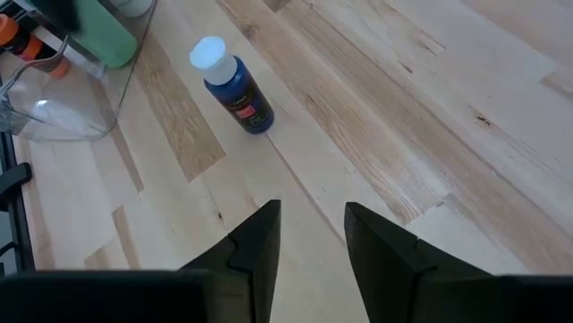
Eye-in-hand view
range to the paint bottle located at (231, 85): 212 millimetres
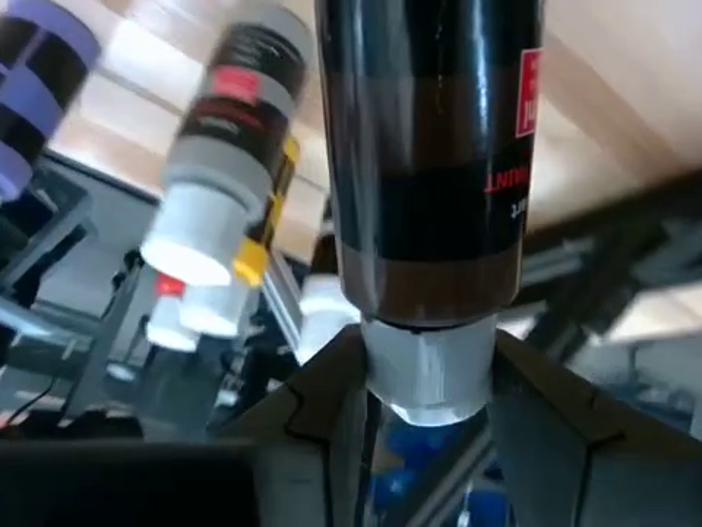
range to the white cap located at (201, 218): 140 millimetres
